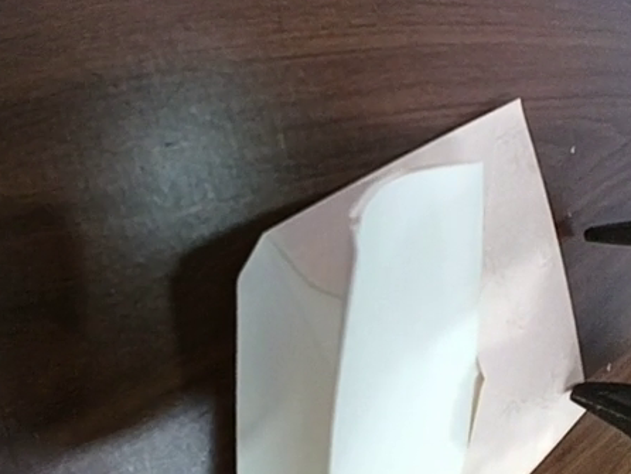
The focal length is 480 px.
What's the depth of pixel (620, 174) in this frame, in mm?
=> 214 millimeters
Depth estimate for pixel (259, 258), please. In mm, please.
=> 133 millimeters
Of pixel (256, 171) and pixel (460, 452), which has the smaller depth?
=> pixel (256, 171)
